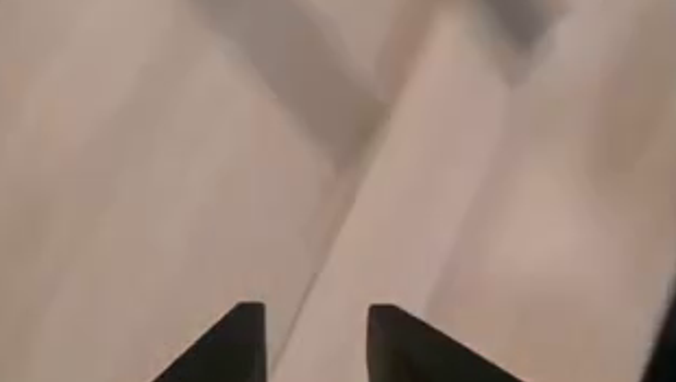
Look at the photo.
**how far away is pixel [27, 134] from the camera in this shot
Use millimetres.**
approximately 140 millimetres

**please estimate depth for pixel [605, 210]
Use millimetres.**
approximately 293 millimetres

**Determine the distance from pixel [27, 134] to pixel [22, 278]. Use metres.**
approximately 0.030 metres

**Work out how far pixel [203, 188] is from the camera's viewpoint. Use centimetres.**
approximately 16.9 centimetres

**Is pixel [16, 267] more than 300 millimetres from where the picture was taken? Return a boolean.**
false

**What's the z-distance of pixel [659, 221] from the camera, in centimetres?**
approximately 32.3 centimetres

